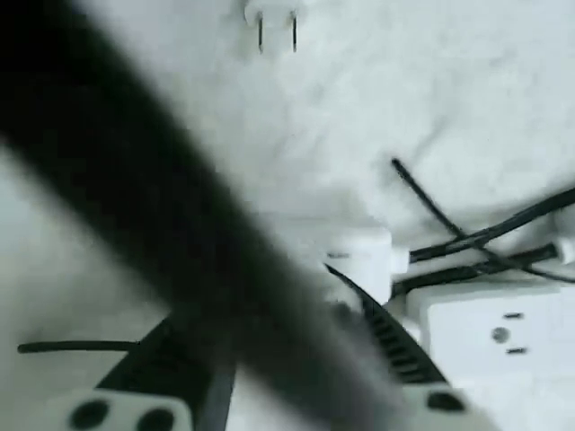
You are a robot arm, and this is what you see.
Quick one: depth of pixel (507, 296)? 13.4 cm
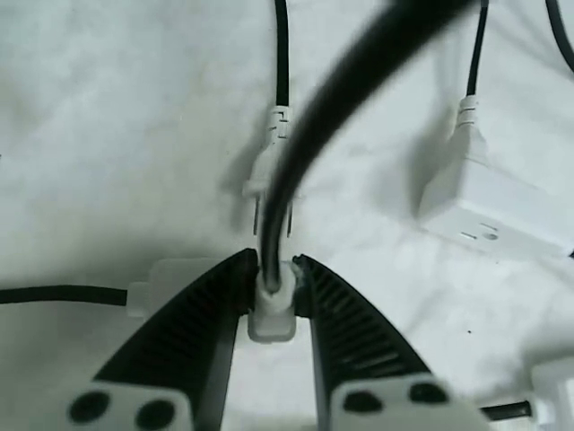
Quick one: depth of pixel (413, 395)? 7.6 cm
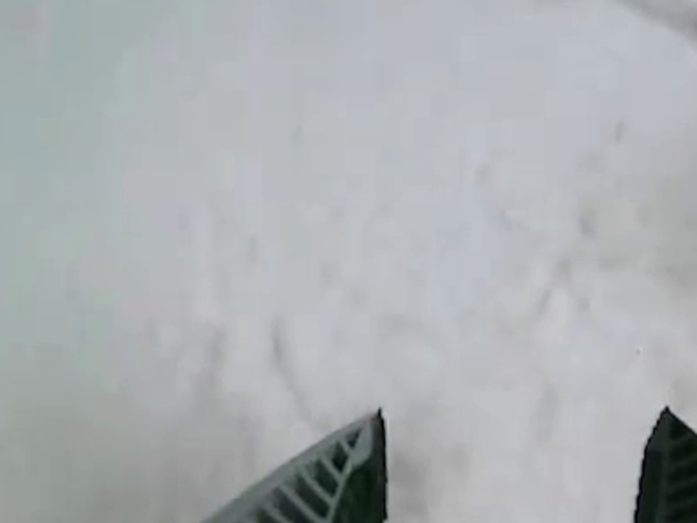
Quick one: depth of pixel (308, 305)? 23.2 cm
